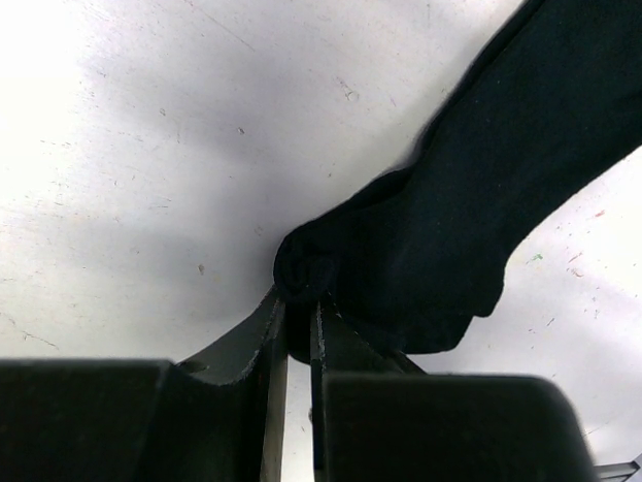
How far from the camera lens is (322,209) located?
0.482 feet

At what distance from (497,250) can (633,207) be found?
0.313ft

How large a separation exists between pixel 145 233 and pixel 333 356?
8.0cm

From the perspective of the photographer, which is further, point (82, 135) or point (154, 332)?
point (154, 332)

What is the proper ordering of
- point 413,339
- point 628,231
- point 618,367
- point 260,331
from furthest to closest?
1. point 618,367
2. point 628,231
3. point 413,339
4. point 260,331

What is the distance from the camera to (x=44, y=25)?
0.304 feet

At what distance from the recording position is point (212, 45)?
0.107 metres

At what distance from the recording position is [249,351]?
0.084 metres

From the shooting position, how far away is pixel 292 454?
234 millimetres

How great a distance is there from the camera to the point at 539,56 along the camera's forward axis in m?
0.141

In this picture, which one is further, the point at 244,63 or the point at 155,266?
the point at 155,266

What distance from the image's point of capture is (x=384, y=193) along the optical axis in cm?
15.1

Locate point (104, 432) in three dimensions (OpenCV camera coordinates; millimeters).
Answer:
(-16, 15, 30)

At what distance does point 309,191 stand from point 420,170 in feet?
0.138

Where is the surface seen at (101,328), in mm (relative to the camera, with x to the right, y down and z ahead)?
(-78, 31, 142)

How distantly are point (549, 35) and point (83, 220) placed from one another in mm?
163

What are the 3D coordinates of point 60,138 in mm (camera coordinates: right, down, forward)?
(-69, -27, 106)

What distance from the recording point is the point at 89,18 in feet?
0.310

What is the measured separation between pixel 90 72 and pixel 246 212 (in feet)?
0.193

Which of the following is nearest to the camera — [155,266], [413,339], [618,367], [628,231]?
[155,266]

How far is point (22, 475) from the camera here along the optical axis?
0.028 m

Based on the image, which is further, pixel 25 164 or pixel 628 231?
pixel 628 231

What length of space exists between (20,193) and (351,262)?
11.0 centimetres
